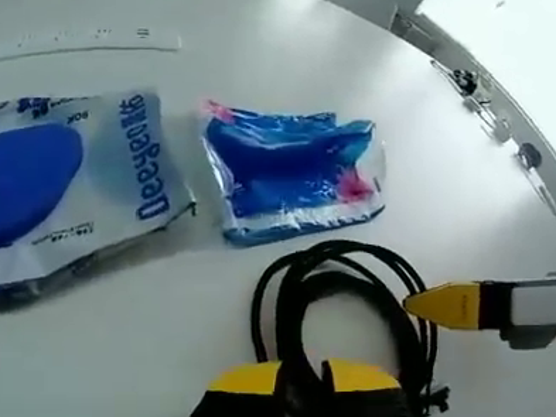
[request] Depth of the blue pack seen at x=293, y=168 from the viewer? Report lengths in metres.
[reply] 0.194 m
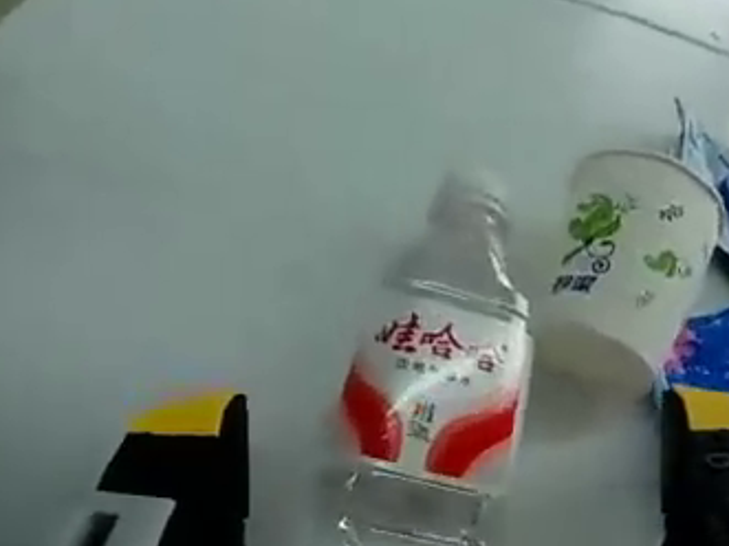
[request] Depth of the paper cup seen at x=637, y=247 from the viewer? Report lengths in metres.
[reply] 0.136 m
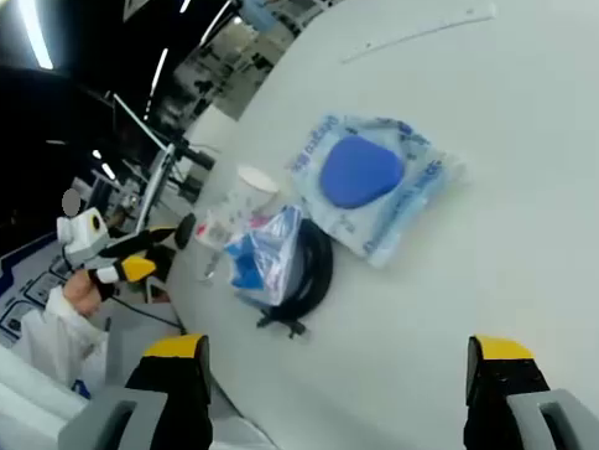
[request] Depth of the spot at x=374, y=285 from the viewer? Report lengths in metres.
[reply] 0.197 m
